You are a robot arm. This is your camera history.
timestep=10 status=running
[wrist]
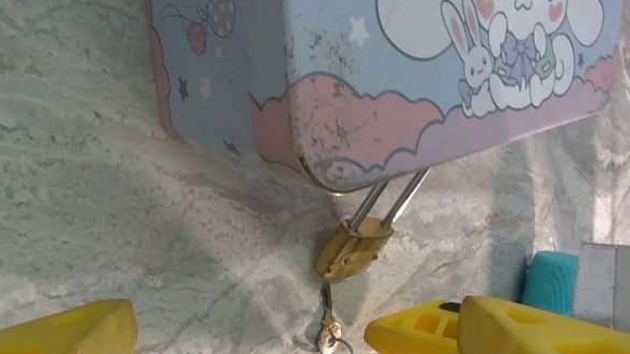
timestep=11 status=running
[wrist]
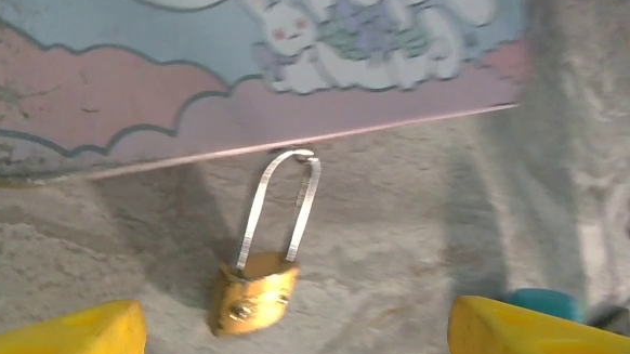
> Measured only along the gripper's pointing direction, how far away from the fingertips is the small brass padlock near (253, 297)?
Looks like 0.042 m.
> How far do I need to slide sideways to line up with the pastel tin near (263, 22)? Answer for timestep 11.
0.007 m to the left to line up with the pastel tin near (263, 22).
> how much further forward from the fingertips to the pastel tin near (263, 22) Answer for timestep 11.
0.020 m along the approach axis.
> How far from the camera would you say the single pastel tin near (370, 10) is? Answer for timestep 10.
0.086 m.
